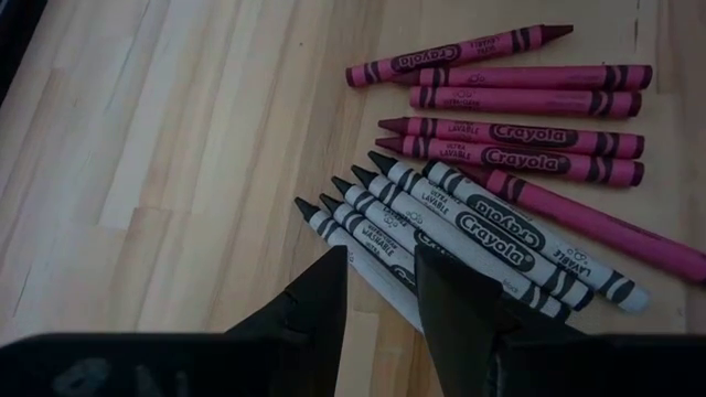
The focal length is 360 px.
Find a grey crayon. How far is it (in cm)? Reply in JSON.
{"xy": [611, 285], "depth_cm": 10.8}
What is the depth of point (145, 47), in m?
0.221
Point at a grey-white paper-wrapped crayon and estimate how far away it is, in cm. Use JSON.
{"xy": [491, 237], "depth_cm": 12.1}
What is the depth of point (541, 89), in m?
0.133
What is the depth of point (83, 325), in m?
0.173
